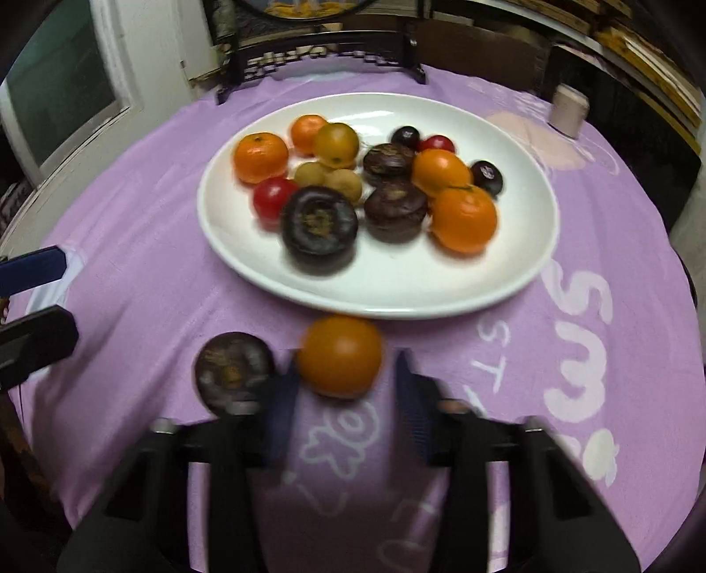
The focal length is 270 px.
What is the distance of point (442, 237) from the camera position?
0.466 ft

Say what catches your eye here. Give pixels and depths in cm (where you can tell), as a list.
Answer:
- small can [570, 110]
- dark fruit [234, 370]: 10.7 cm
- white plate [396, 286]: 14.0 cm

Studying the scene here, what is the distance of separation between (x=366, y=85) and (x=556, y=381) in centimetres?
45.2

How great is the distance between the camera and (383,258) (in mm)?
151

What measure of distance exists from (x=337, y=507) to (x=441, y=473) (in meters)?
0.049

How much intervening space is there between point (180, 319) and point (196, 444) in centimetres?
9.9

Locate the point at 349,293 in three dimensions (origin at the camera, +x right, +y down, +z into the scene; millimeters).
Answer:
(0, 3, 138)

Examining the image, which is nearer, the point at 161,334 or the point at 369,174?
the point at 161,334

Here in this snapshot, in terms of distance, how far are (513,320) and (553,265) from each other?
64 millimetres

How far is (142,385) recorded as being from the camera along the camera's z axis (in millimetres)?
115

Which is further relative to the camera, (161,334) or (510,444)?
(161,334)

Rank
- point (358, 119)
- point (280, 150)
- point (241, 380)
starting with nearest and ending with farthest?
point (241, 380) < point (280, 150) < point (358, 119)

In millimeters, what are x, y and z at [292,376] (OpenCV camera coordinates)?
(-23, 37, 107)

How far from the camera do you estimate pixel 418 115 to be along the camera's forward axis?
23.0 cm

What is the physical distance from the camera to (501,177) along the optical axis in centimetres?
16.0

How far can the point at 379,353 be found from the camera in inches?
4.13

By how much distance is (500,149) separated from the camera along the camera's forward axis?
18.9 centimetres

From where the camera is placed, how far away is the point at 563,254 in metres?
0.156
